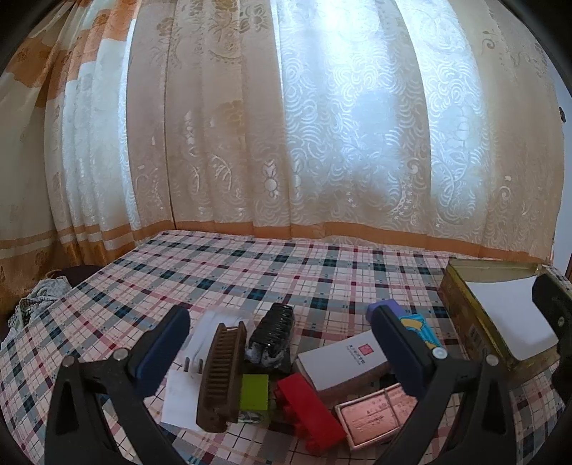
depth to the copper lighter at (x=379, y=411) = 0.11 m
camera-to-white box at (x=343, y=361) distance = 0.15 m
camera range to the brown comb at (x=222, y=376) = 0.13 m
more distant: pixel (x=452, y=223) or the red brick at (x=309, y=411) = pixel (x=452, y=223)
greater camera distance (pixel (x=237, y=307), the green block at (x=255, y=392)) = pixel (x=237, y=307)
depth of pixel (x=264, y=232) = 0.46 m
